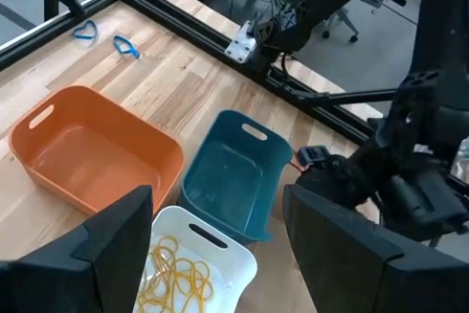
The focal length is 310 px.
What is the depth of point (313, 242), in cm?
8.5
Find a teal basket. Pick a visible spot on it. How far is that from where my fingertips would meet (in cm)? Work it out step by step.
Where the fingertips would meet: pixel (222, 200), depth ≈ 11.0 cm
Teal basket: pixel (231, 181), depth ≈ 54.2 cm
Forward = object depth - fingertip depth = 54.2 - 11.0 = 43.2 cm
Right of the fingertips ≈ 5.6 cm
Down from the fingertips ≈ 4.2 cm
Straight-line distance = √(forward² + right² + down²) = √(43.2² + 5.6² + 4.2²) = 43.8 cm
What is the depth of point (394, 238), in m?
0.067
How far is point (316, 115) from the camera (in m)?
0.729
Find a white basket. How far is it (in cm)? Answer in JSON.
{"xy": [231, 259], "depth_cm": 41.3}
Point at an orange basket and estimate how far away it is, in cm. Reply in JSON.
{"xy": [92, 152], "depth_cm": 48.2}
